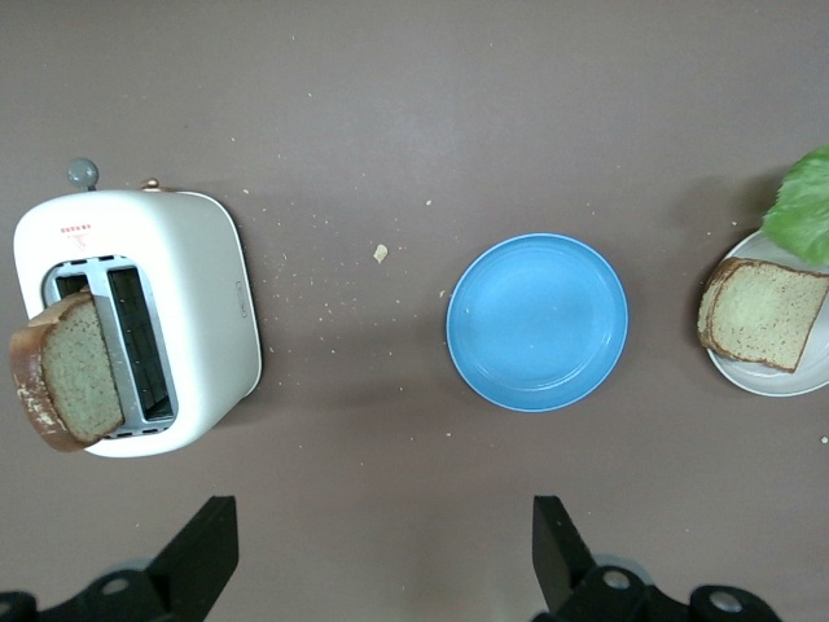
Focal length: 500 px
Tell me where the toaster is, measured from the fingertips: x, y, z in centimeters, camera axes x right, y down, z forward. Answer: [-19.5, -11.0, 22.9]
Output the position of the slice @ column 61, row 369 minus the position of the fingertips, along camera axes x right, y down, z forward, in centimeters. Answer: [-24.3, -2.4, 18.9]
